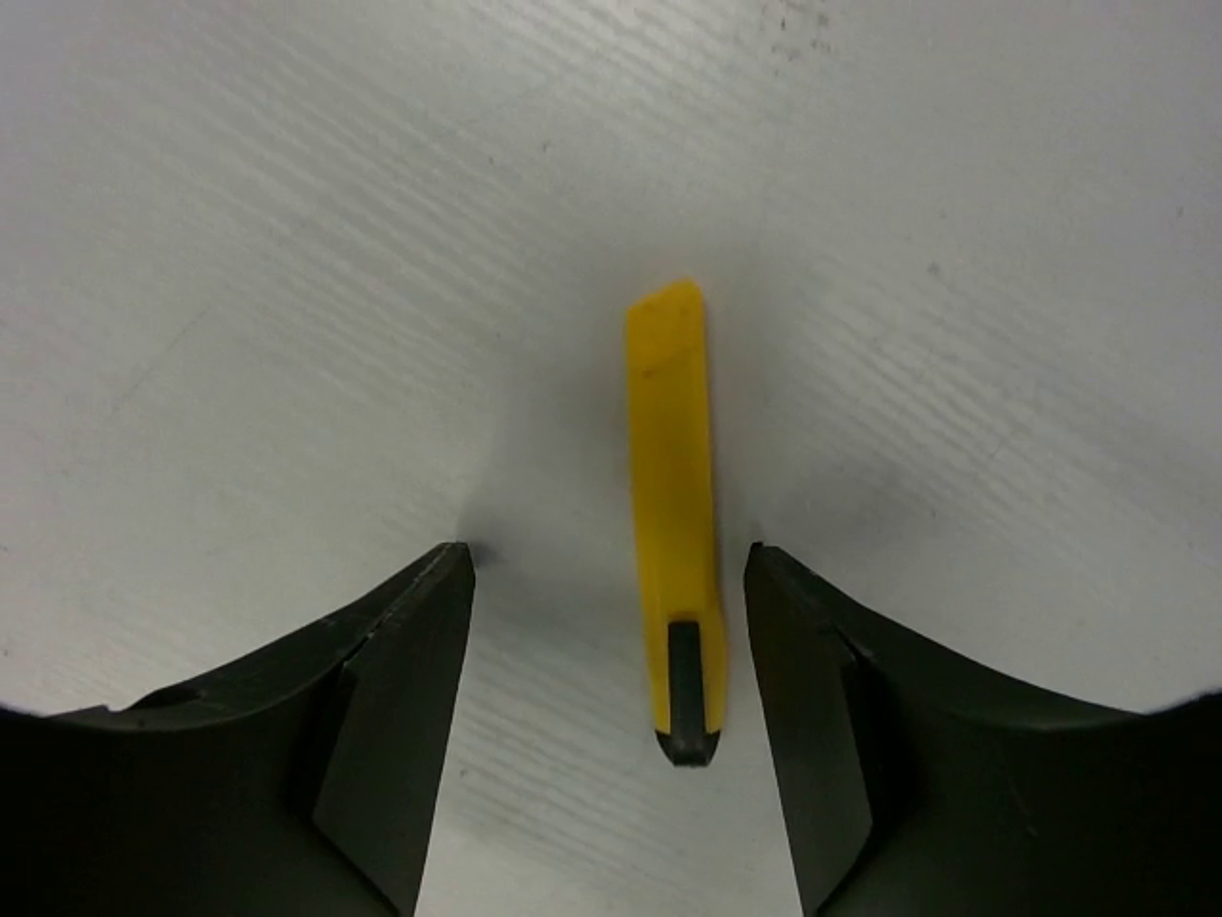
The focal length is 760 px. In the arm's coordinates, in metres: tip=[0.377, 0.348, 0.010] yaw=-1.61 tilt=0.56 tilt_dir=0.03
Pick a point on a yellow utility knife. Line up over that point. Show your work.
Yellow utility knife: pixel (669, 377)
Spot straight below the gripper: (604, 556)
Offset right in the picture ≈ 0.012 m
Offset up in the picture ≈ 0.037 m
Picture right, in the arm's axes = (cos(yaw), sin(yaw)) = (cos(-1.61), sin(-1.61)) = (-0.039, -0.999)
Picture up, in the arm's axes = (-sin(yaw), cos(yaw)) = (0.999, -0.039)
Move = offset right × picture right + offset up × picture up = 0.012 × (-0.039, -0.999) + 0.037 × (0.999, -0.039) = (0.036, -0.013) m
Target = tip + move = (0.377, 0.348) + (0.036, -0.013) = (0.413, 0.335) m
Distance to move = √(0.036² + (-0.013)²) = 0.038 m
Lined up to begin with (within 0.02 m)? 0.038 ≥ 0.02, so no
